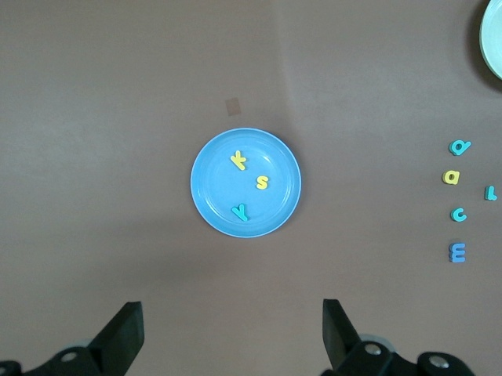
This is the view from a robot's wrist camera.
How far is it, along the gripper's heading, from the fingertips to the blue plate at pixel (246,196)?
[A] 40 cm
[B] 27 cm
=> A
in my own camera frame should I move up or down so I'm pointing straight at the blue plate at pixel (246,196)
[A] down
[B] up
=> B
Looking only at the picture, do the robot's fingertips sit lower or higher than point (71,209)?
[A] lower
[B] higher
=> A
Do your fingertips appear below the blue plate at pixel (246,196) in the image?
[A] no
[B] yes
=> B
